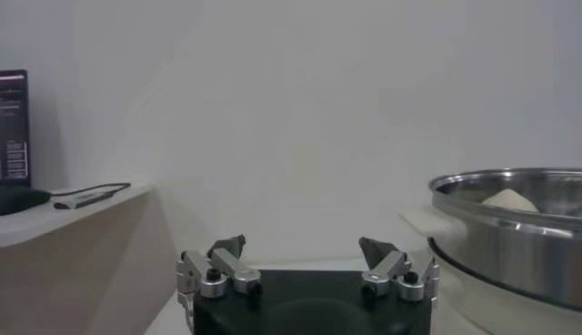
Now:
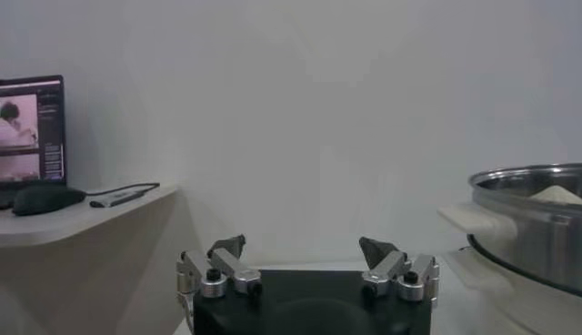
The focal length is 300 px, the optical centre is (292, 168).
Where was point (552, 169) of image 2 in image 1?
[504, 173]
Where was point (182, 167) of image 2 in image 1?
[154, 167]
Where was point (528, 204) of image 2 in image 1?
[479, 209]
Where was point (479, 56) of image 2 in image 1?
[447, 64]
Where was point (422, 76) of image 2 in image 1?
[393, 81]
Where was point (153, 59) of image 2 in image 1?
[124, 56]
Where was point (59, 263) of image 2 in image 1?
[22, 266]
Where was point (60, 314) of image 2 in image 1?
[23, 319]
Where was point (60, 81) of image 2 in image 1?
[24, 76]
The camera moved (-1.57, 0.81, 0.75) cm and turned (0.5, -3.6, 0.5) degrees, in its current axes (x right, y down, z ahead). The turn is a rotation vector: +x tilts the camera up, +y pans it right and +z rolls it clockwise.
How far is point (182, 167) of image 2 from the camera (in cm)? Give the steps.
In image 1: (154, 167)
Lens distortion: small
With the camera's turn undone = (154, 167) rotated by (-0.5, 3.6, -0.5) degrees = (176, 171)
Shift in x = 176 - 182 = -6 px, too small to triangulate
Depth ~ 70.0 cm
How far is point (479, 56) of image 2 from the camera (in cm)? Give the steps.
In image 1: (447, 64)
Lens distortion: small
With the camera's turn undone = (447, 64) rotated by (-0.5, 3.6, -0.5) degrees = (470, 62)
Shift in x = 470 - 479 = -9 px, too small to triangulate
Depth ~ 61.7 cm
